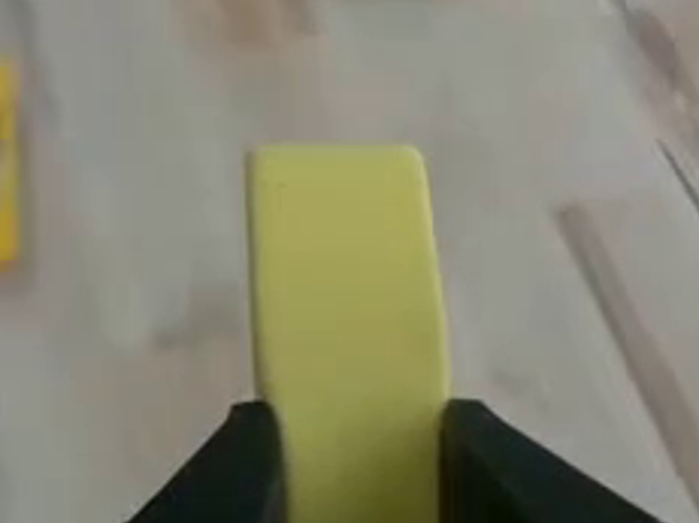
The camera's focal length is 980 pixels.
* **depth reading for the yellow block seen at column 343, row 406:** 10.9 cm
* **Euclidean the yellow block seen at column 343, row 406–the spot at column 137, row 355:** 15.9 cm
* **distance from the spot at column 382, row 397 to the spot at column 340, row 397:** 0.5 cm
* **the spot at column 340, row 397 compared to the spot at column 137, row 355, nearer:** the spot at column 340, row 397
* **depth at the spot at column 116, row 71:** 30.0 cm
